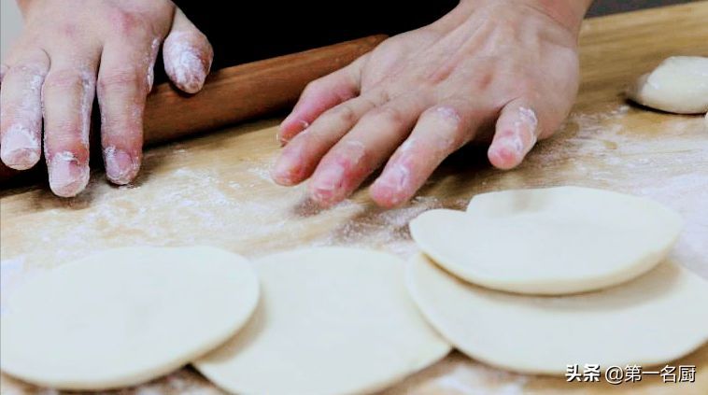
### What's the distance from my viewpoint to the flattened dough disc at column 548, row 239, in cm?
The camera is 38.4 cm from the flattened dough disc at column 548, row 239.

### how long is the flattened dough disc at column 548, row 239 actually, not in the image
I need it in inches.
Around 3.7 in long.

